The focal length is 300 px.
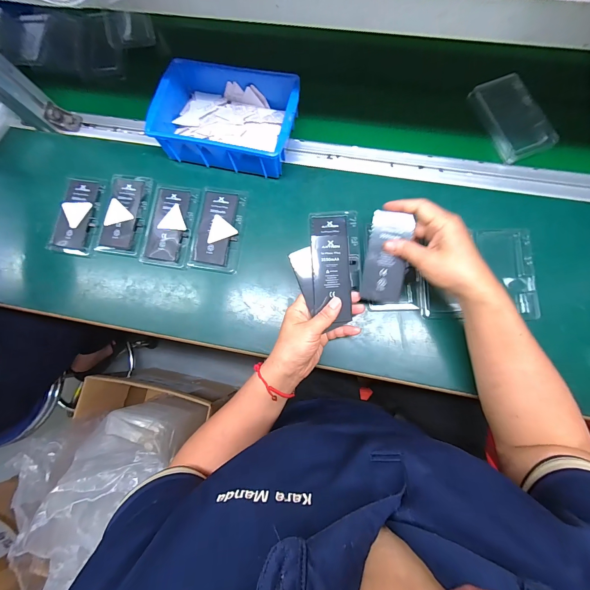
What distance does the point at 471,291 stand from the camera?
31.8 centimetres

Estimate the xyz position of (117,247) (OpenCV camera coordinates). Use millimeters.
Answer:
(-275, -73, 459)

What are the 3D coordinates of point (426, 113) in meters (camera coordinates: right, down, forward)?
(0.269, -0.371, 0.608)

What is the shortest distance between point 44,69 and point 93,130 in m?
0.123

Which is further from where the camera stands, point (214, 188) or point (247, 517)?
point (214, 188)

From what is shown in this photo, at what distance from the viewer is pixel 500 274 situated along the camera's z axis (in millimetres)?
437

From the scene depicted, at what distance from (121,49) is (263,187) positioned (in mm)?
355

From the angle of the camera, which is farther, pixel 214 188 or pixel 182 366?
pixel 182 366

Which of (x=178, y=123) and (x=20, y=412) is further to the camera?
(x=20, y=412)

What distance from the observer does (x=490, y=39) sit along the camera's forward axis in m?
0.288

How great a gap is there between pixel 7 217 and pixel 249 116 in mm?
463

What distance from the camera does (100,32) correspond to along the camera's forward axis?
484 millimetres

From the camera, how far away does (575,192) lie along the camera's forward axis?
435 millimetres

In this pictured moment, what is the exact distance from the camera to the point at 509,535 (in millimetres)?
197

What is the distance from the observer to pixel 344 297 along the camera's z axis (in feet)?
1.259

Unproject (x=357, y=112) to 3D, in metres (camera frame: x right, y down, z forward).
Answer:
(0.133, -0.387, 0.632)

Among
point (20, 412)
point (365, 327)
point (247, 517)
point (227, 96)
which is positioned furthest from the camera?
point (20, 412)

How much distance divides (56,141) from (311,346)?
58.7 centimetres

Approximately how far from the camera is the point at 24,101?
43.5 cm

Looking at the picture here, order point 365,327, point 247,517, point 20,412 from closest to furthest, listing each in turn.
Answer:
point 247,517 → point 365,327 → point 20,412

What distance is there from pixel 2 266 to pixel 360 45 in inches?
29.42

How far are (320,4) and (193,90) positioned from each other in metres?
0.270

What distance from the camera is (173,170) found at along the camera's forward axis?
1.549 feet
